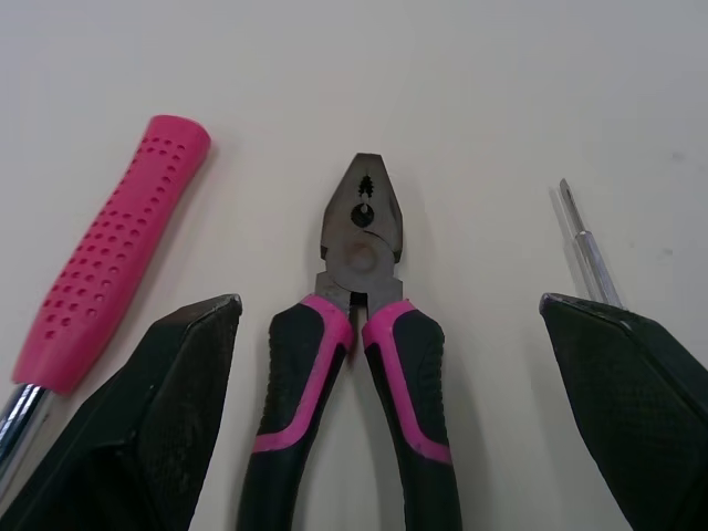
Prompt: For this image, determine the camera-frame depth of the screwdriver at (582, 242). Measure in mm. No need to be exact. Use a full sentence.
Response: The distance between the camera and the screwdriver at (582, 242) comes out to 152 mm.

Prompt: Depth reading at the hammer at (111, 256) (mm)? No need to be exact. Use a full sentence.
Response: From the lens, the hammer at (111, 256) is about 134 mm away.

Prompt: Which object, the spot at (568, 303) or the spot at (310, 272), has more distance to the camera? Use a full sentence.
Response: Given the spot at (568, 303) and the spot at (310, 272), the farther one from the lens is the spot at (310, 272).

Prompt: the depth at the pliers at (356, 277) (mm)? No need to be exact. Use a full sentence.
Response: From where the picture was taken, the pliers at (356, 277) are about 133 mm away.

